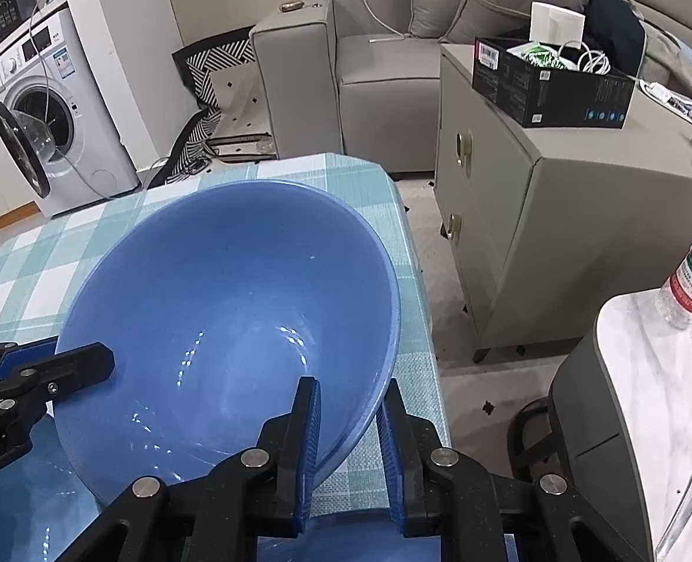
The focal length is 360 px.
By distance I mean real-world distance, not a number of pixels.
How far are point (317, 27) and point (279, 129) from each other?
0.31 m

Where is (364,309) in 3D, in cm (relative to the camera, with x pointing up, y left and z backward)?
(-1.2, -0.8, -15.1)

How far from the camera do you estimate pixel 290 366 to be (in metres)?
0.19

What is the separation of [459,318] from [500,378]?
0.527 ft

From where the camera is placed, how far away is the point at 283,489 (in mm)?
68

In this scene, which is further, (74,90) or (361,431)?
(74,90)

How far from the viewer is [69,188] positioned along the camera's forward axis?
3.847 ft

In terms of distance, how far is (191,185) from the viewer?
0.39 meters

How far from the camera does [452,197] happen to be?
0.66 metres

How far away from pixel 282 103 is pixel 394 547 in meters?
0.94

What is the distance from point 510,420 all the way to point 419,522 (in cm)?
65.2

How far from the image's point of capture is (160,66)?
3.673 feet

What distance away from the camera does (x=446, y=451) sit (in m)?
0.08

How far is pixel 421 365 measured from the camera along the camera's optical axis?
0.22 metres

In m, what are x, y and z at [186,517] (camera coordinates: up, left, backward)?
(-0.051, 0.035, -0.060)

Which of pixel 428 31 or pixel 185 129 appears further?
pixel 185 129

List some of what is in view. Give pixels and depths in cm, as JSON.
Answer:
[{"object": "grey cabinet", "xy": [552, 177], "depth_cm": 30.3}]

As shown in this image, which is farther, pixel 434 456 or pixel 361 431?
pixel 361 431
